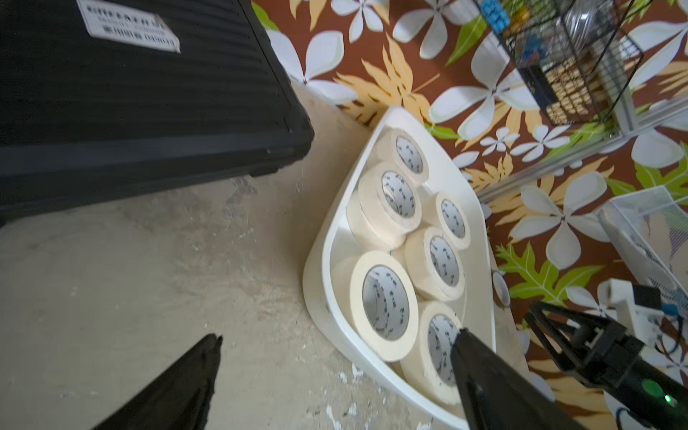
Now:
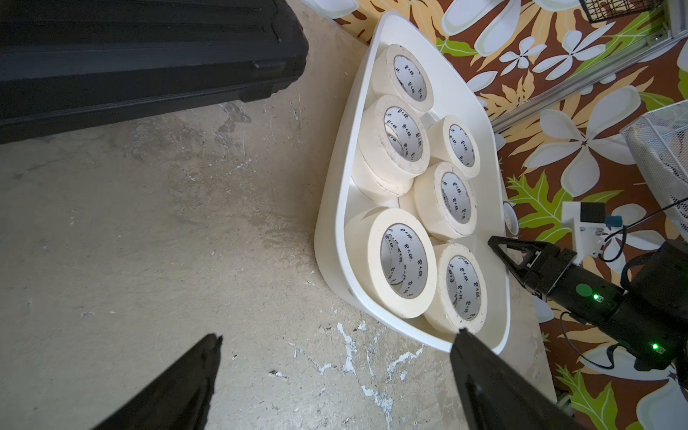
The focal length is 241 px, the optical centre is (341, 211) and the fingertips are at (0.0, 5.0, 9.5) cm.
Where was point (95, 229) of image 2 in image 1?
[94, 299]
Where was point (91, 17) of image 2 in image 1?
[133, 117]
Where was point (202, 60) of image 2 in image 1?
[222, 147]
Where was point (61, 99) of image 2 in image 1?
[94, 181]
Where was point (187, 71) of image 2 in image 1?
[208, 156]
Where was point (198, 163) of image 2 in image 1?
[203, 233]
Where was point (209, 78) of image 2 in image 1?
[226, 161]
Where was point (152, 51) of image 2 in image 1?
[180, 142]
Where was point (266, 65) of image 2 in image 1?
[276, 151]
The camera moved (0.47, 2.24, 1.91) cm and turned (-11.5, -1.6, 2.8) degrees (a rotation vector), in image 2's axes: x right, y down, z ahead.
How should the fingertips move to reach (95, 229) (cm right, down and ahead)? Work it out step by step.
Match in image 1: (94, 299)
Lens distortion: small
With the camera's turn undone = (94, 299) rotated by (11.5, 1.6, -2.8) degrees = (123, 256)
Disparity in x = 123 - 95 = 28 px
Pixels from centre = 123 - 341 = -218 px
Depth = (focal length × move right - pixels from centre × move ahead) / disparity = (241 × 0.47 - (-218) × 1.91) / 28 = (113.27 - (-416.38)) / 28 = 529.65 / 28 = 18.9 cm
Right of the camera ≈ -19.4 cm
Down from the camera ≈ 1.3 cm
Offset = (right, down, depth) - fingertips = (-19.4, 1.3, 18.9) - (0.0, 5.0, 9.5) = (-19.4, -3.7, 9.4) cm
Between the fingers? no
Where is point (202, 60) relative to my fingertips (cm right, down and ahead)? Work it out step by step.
Match in image 1: (222, 147)
Lens distortion: small, but non-square pixels can throw off triangulation
Estimated depth ≈ 20.5 cm
Right of the camera ≈ -11.9 cm
Down from the camera ≈ -12.1 cm
Offset = (right, down, depth) - fingertips = (-11.9, -12.1, 20.5) - (0.0, 5.0, 9.5) = (-11.9, -17.1, 11.0) cm
Between the fingers? no
